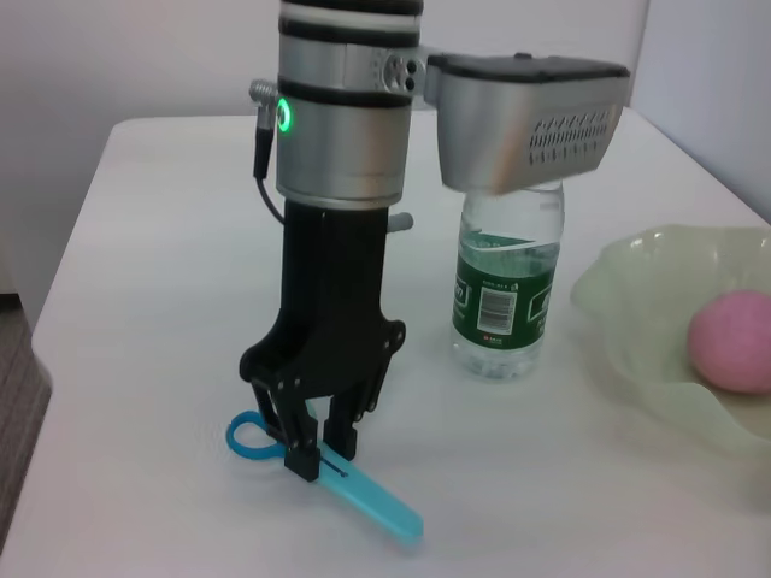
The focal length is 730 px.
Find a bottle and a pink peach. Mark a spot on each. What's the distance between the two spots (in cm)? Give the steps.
Bottle: pixel (507, 296), depth ≈ 42.5 cm
Pink peach: pixel (731, 342), depth ≈ 43.3 cm
Offset across the image ≈ 13.5 cm
Depth offset = 43.3 - 42.5 = 0.8 cm
Straight-line distance = sqrt(offset across the image^2 + depth offset^2) = sqrt(13.5^2 + 0.8^2) = 13.5 cm
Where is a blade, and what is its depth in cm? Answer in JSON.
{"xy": [375, 505], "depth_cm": 37.3}
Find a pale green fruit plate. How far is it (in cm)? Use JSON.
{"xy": [649, 324], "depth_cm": 49.9}
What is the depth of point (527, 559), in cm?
35.9
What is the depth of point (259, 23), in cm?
79.9
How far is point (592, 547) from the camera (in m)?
0.37
